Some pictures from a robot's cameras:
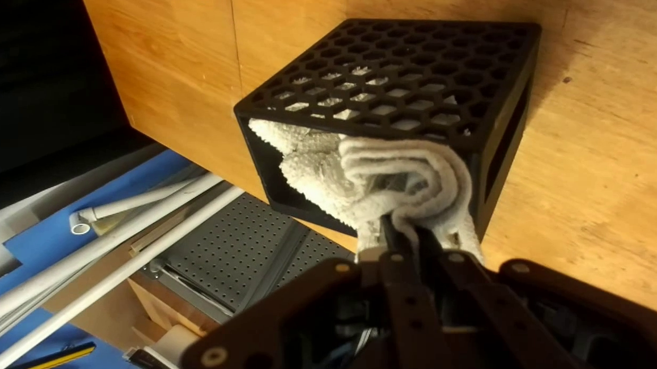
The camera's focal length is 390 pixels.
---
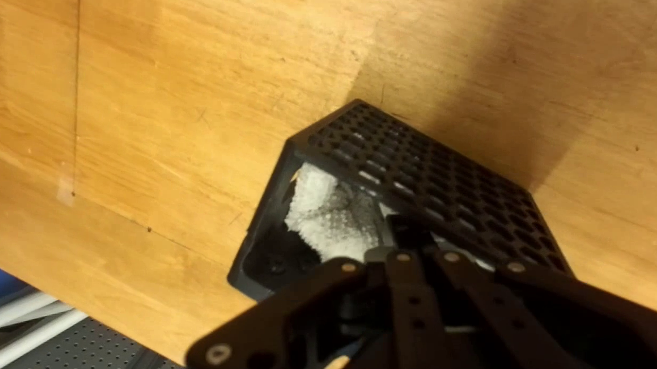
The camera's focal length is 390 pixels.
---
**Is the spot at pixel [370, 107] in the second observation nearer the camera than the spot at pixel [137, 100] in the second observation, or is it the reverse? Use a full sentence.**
Weighing the spot at pixel [370, 107] in the second observation against the spot at pixel [137, 100] in the second observation for camera distance, the nearer is the spot at pixel [370, 107] in the second observation.

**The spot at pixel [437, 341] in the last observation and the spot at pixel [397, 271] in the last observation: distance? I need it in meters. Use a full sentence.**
The 3D distance between the spot at pixel [437, 341] in the last observation and the spot at pixel [397, 271] in the last observation comes to 0.037 m.

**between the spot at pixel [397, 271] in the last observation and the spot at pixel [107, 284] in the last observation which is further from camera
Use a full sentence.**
Between the spot at pixel [397, 271] in the last observation and the spot at pixel [107, 284] in the last observation, the one lying at greater depth is the spot at pixel [107, 284] in the last observation.

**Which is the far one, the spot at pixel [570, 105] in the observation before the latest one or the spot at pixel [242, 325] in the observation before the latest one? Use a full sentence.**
Comparing the spot at pixel [242, 325] in the observation before the latest one and the spot at pixel [570, 105] in the observation before the latest one, the more distant object is the spot at pixel [570, 105] in the observation before the latest one.

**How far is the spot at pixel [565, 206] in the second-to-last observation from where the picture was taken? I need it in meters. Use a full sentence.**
Measured from the camera, the spot at pixel [565, 206] in the second-to-last observation is 0.303 m away.

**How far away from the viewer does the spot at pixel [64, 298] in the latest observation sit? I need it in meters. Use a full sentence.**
The range from the camera to the spot at pixel [64, 298] in the latest observation is 0.451 m.

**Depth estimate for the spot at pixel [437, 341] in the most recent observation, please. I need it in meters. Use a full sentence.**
The distance from the camera to the spot at pixel [437, 341] in the most recent observation comes out to 0.082 m.

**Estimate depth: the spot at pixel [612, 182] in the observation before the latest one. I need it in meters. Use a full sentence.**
The camera sees the spot at pixel [612, 182] in the observation before the latest one at a depth of 0.271 m.

